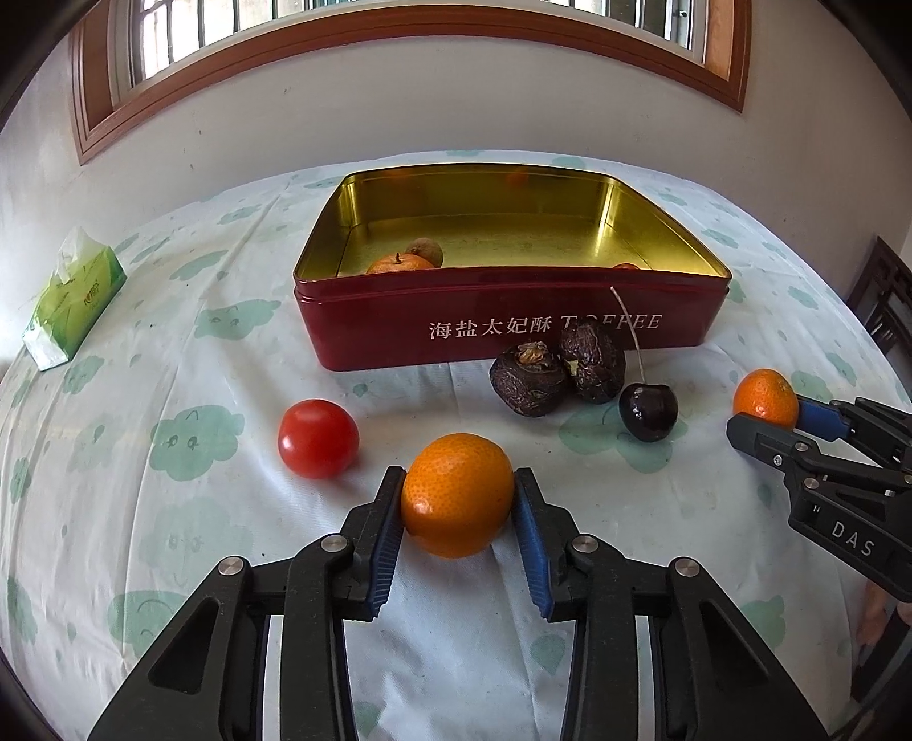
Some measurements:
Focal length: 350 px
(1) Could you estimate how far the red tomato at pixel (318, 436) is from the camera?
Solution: 116 mm
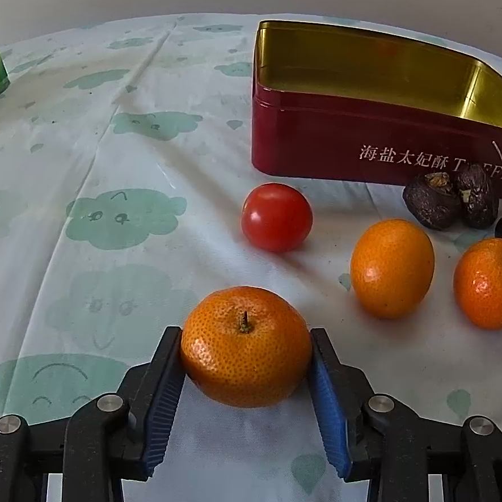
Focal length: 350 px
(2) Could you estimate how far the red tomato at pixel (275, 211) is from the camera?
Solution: 143 mm
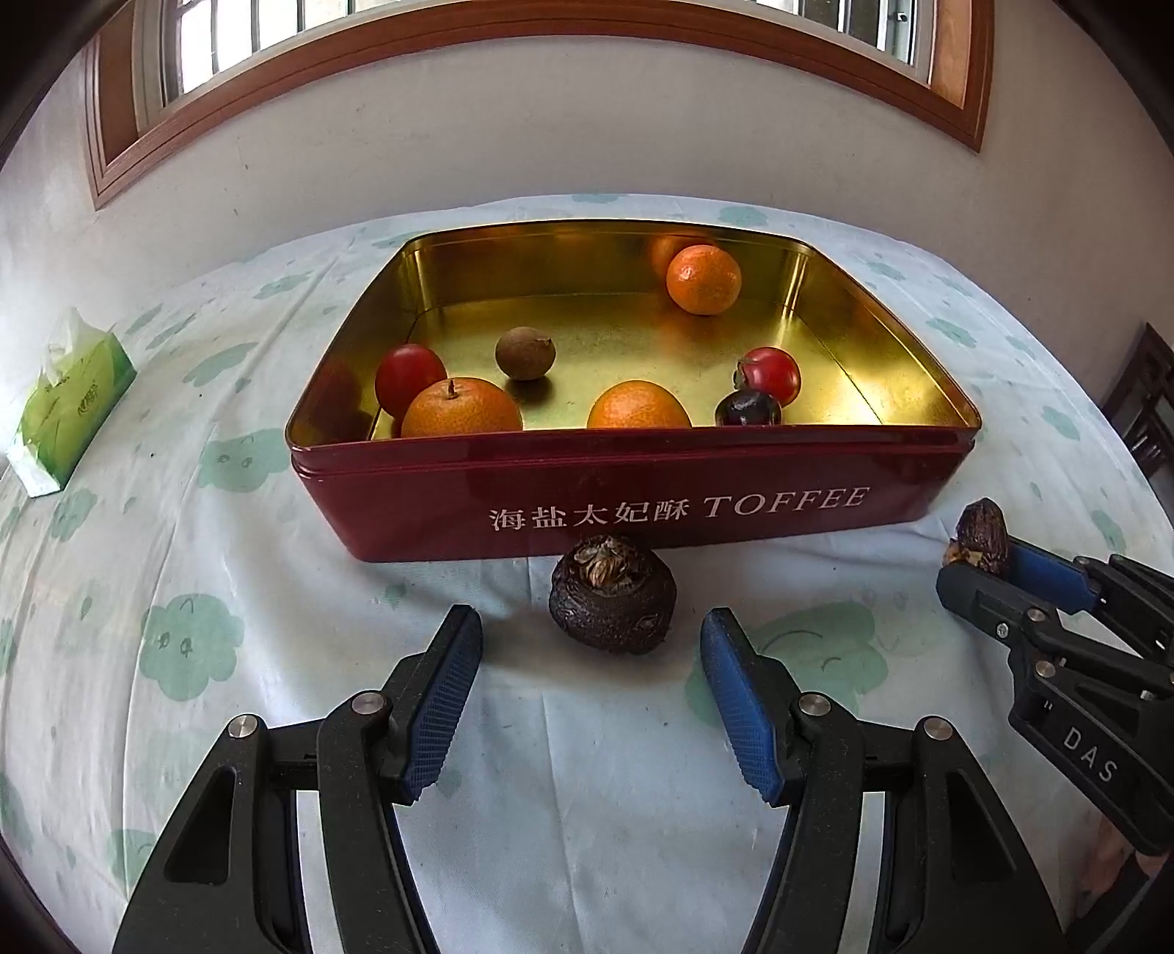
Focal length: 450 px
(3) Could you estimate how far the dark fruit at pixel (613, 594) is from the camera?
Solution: 113 mm
